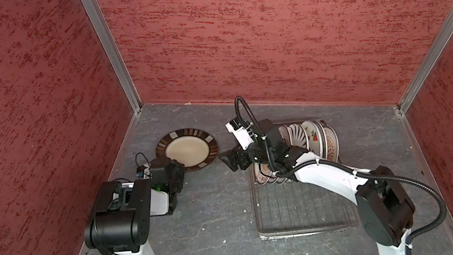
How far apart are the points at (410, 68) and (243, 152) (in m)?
0.817
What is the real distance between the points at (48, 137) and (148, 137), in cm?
40.6
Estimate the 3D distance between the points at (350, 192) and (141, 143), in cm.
85.1
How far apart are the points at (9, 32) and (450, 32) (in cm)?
130.4
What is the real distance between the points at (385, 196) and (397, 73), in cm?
77.1
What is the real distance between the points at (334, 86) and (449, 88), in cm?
41.5
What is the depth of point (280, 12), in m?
0.945
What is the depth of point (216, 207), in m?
0.938
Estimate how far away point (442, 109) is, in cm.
102.9
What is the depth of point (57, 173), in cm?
77.3
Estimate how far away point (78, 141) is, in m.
0.869
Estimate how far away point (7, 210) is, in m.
0.621
